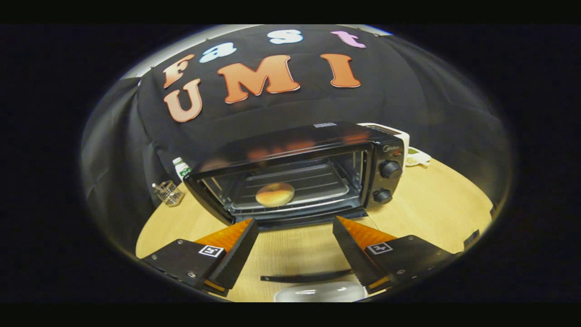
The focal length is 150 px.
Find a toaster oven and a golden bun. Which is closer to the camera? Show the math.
Toaster oven: pixel (295, 159), depth: about 20.7 cm
Golden bun: pixel (275, 194), depth: about 26.7 cm
Comparison: 20.7 < 26.7
Closer to the camera: toaster oven
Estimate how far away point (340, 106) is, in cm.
71.0
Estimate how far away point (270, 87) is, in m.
0.657
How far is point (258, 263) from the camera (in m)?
0.212
